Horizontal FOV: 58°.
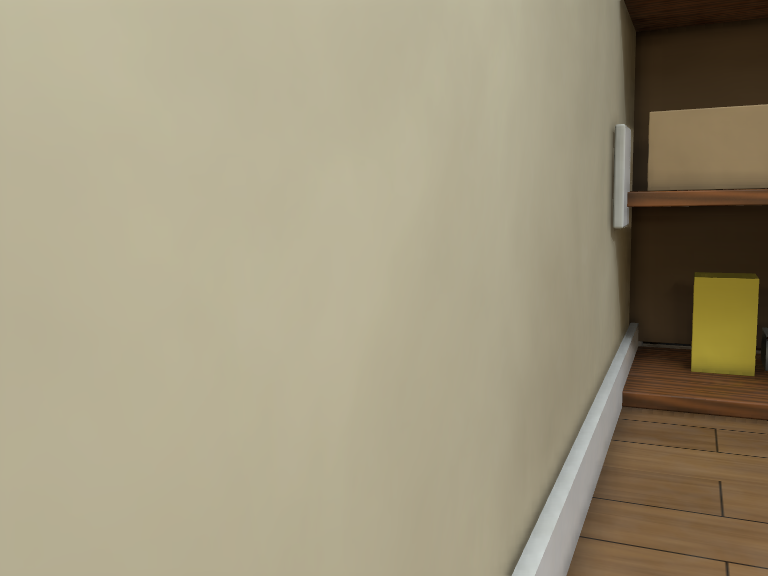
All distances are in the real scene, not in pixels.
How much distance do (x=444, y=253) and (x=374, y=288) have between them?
112 mm

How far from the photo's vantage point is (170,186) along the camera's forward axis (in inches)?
8.57

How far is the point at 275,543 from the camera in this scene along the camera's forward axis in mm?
281

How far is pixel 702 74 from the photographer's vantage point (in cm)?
172.2

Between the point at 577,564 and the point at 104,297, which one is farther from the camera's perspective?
the point at 577,564

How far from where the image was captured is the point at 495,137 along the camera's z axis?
568mm

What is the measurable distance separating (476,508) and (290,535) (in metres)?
0.292

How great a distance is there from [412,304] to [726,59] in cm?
162.6

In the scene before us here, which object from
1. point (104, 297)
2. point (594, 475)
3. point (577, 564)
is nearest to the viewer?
point (104, 297)

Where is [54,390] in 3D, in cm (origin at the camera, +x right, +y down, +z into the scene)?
(-8.5, 2.7, 18.0)

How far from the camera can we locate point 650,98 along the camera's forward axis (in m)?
1.777

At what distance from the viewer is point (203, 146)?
232mm

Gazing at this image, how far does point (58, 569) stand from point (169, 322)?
7.5cm

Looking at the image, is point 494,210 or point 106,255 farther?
point 494,210

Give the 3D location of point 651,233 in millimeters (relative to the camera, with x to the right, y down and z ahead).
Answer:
(698, -142, 1818)

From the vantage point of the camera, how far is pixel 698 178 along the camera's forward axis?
139.1 centimetres

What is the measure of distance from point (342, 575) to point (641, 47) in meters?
1.752

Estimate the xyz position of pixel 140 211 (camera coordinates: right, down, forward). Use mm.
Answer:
(-72, -23, 206)

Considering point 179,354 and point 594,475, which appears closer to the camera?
point 179,354

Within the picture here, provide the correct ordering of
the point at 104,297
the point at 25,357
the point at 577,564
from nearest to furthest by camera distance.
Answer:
1. the point at 25,357
2. the point at 104,297
3. the point at 577,564

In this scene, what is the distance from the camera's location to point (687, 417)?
54.96 inches

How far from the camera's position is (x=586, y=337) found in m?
1.107

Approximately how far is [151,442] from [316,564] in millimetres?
132
